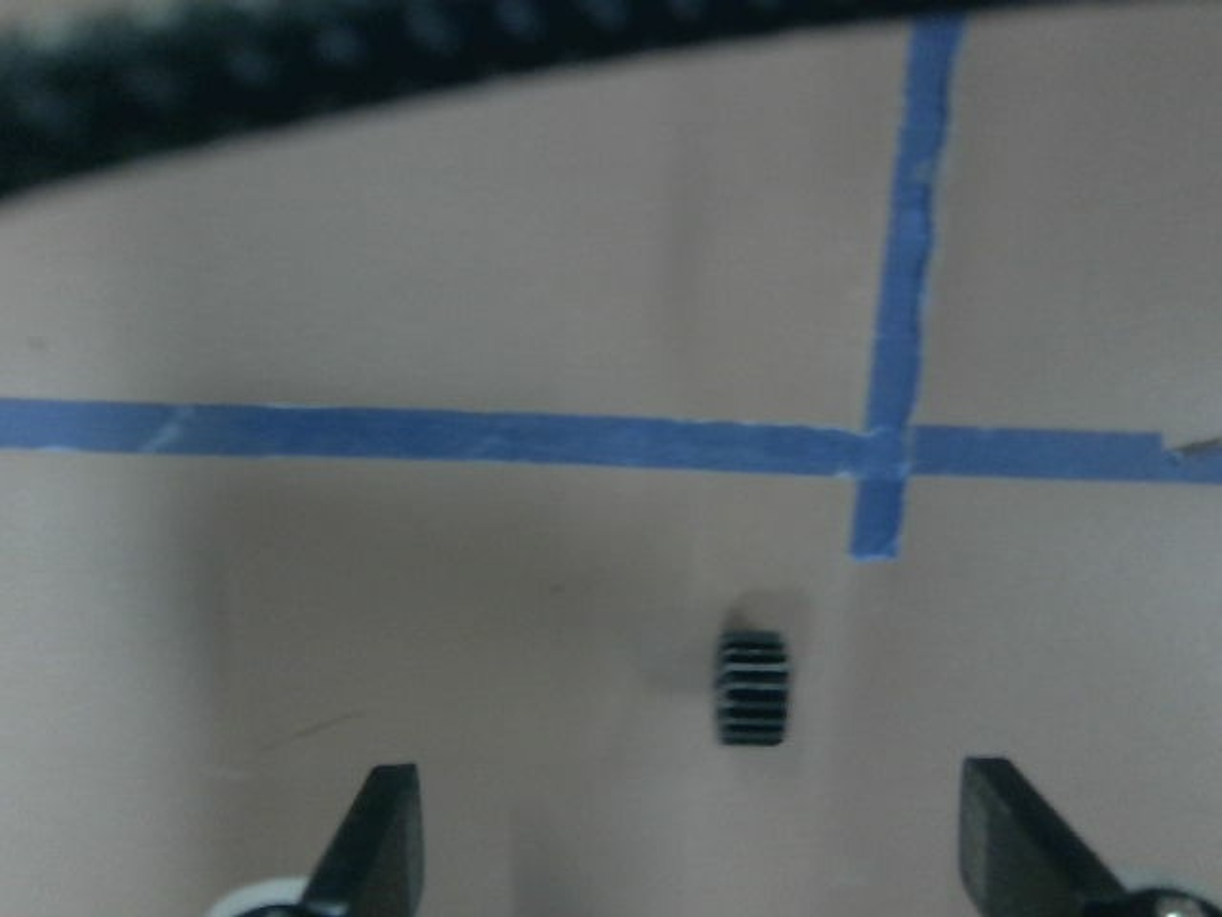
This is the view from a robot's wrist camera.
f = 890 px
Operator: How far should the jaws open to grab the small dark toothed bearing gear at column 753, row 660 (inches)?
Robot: 0.6 in.
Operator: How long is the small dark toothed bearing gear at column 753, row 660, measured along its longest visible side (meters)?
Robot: 0.021 m.
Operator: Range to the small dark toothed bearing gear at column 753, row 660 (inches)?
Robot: 6.8 in.
